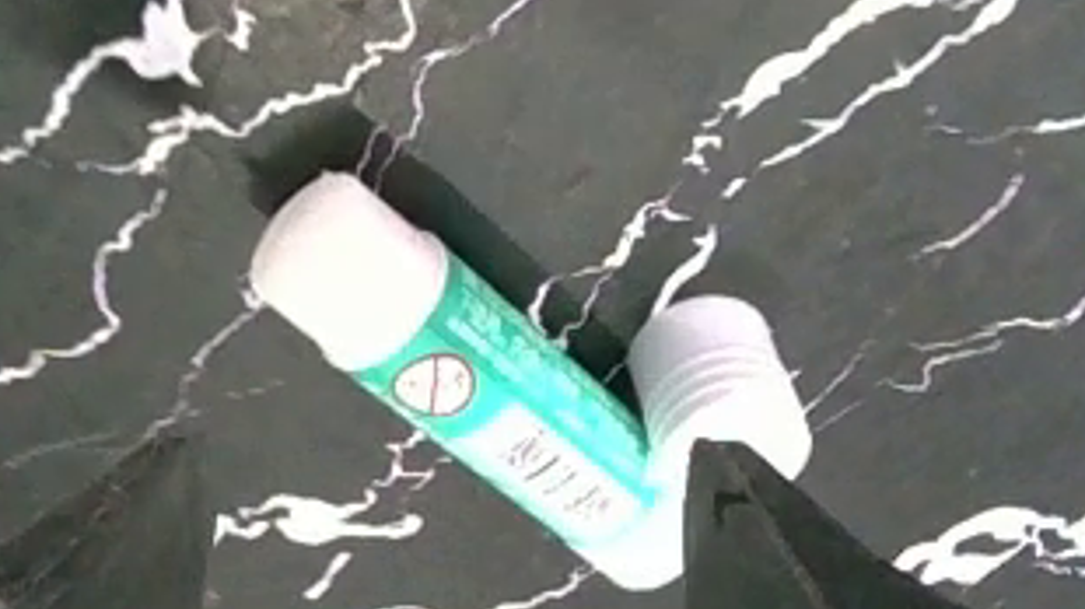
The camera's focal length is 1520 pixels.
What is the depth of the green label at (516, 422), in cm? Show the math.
True size: about 1.8 cm
Endpoints: (479, 469), (569, 358)
Size in pixels = sqrt((569 - 479)^2 + (469 - 358)^2) = 143 px
Depth = focal length * true size / size in pixels = 1520 * 1.8 / 143 = 19.1 cm
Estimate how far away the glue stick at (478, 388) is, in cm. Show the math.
True size: about 1.9 cm
Endpoints: (435, 439), (535, 322)
Size in pixels = sqrt((535 - 435)^2 + (439 - 322)^2) = 154 px
Depth = focal length * true size / size in pixels = 1520 * 1.9 / 154 = 18.8 cm
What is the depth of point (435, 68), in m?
0.176
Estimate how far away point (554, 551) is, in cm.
23.4
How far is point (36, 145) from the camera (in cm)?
17.4
